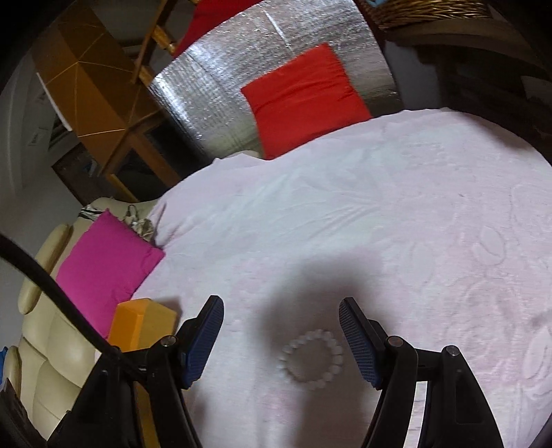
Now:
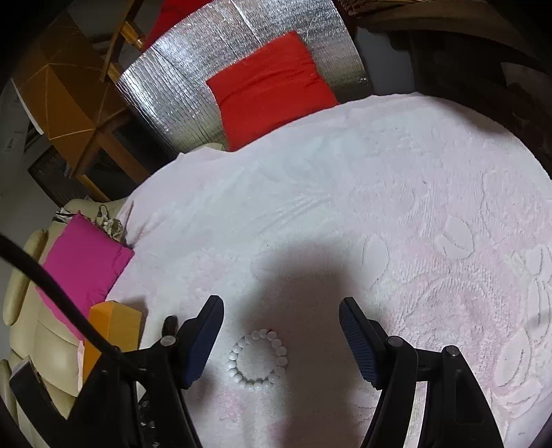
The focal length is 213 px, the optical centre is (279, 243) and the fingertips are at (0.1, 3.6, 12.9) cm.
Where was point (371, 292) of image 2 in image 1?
[420, 293]
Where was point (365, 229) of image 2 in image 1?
[412, 236]
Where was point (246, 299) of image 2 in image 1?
[298, 301]
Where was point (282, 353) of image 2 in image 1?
[338, 352]
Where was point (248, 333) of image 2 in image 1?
[301, 334]
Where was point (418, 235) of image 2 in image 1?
[458, 243]
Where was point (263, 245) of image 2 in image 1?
[315, 250]
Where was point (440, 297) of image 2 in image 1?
[477, 298]
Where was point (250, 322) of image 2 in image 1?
[303, 322]
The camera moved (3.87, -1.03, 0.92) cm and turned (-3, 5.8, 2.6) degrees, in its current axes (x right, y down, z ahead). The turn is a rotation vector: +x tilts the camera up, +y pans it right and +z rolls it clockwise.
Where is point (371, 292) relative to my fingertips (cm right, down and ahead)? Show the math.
In image 1: (420, 293)
Lens distortion: too large to triangulate
Depth ~ 17.8 cm
Right of the camera ~ 8.4 cm
Down from the camera ~ 4.5 cm
Offset = (right, down, depth) - fingertips = (8.4, 4.5, 17.8) - (0.1, 3.6, 12.9) = (8.3, 0.9, 4.9) cm
Between the fingers? no
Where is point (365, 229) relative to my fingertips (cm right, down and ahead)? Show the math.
In image 1: (412, 236)
Lens distortion: too large to triangulate
Depth ~ 21.7 cm
Right of the camera ~ 9.4 cm
Down from the camera ~ -1.5 cm
Offset = (right, down, depth) - fingertips = (9.4, -1.5, 21.7) - (0.1, 3.6, 12.9) = (9.3, -5.1, 8.8) cm
Between the fingers? no
